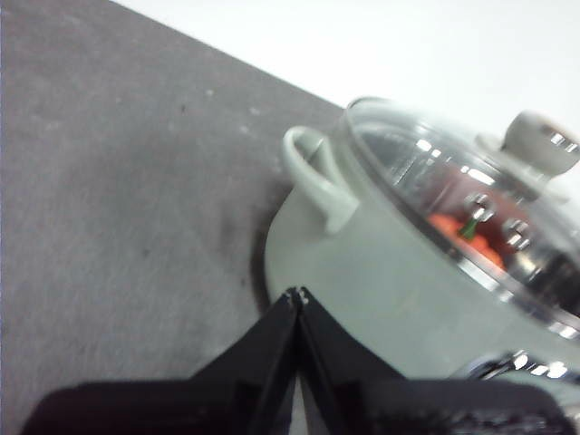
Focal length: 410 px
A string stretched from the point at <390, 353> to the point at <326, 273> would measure 2.2 inches.
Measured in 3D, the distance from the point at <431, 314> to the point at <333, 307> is 2.3 inches.
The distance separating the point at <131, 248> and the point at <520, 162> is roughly 10.3 inches.
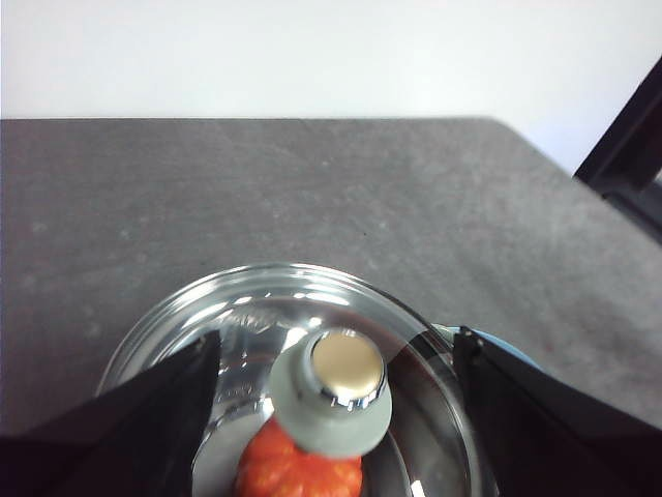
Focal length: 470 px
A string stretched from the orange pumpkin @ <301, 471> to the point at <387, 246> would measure 15.8 inches.
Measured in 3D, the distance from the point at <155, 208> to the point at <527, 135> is 36.7 inches.
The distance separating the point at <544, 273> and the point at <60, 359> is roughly 24.5 inches.
